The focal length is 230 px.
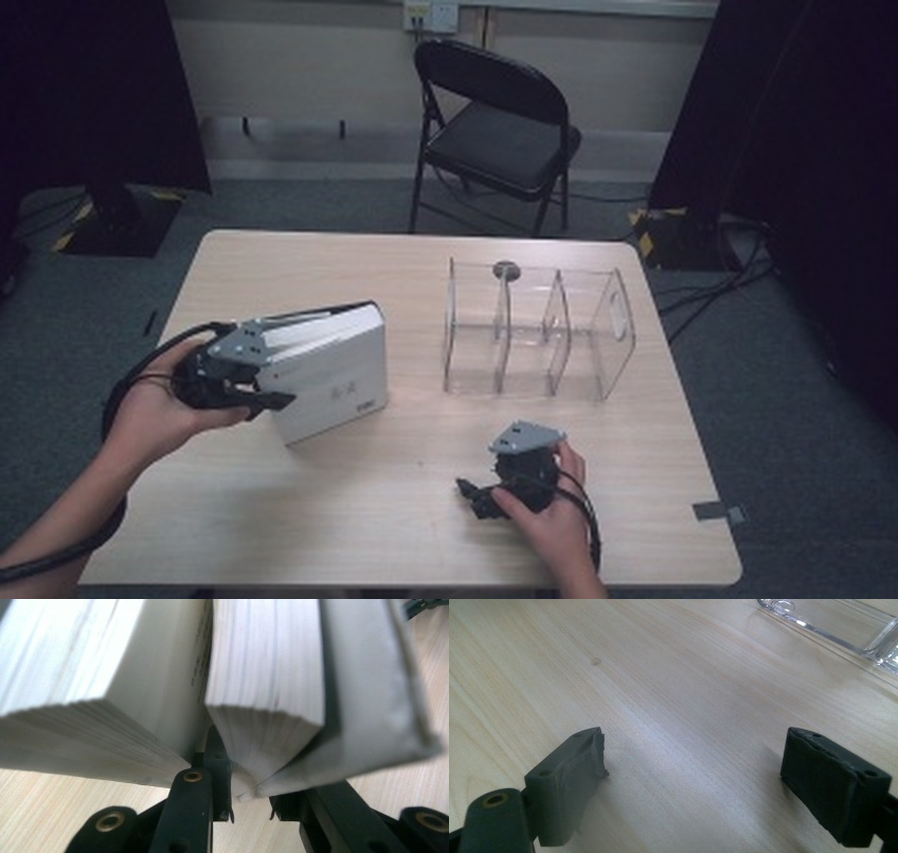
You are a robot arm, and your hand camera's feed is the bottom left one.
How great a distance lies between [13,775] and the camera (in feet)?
0.82

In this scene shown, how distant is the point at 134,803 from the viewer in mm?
229

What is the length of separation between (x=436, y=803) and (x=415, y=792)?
17 mm

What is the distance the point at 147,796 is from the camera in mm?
230

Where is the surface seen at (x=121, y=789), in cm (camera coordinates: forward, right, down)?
(23.5, -10.6, 6.4)

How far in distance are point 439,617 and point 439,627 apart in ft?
0.04

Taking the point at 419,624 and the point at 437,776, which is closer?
the point at 437,776

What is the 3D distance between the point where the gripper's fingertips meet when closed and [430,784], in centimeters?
20.6

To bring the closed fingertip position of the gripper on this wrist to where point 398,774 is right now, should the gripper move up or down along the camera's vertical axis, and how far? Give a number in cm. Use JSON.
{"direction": "down", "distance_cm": 3.7}

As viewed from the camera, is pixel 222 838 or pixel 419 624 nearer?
pixel 222 838

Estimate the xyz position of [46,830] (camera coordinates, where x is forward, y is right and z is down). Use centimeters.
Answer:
(22.8, -17.9, 10.4)

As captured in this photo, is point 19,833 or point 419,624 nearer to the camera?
point 19,833

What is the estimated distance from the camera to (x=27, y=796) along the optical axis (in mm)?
242

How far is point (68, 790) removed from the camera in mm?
240

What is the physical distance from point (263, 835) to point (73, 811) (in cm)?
19.0

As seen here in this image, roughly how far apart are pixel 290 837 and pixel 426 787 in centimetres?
13.1

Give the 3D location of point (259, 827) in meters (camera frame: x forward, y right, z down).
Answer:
(0.212, 0.033, 0.093)

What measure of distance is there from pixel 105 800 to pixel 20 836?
90mm

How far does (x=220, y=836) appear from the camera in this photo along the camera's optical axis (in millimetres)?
212

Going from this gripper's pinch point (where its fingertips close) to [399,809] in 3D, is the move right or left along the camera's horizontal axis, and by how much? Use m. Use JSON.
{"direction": "right", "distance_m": 0.147}

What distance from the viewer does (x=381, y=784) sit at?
212mm

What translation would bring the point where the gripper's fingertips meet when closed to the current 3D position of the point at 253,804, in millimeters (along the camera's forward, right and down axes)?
(105, 18, 67)

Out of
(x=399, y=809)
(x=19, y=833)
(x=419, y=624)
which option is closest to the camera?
(x=399, y=809)

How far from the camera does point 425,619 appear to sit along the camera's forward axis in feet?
0.85

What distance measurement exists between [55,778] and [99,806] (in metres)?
0.06

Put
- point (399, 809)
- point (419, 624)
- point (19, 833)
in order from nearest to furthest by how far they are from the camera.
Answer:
1. point (399, 809)
2. point (19, 833)
3. point (419, 624)

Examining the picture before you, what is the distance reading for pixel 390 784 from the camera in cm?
21.1
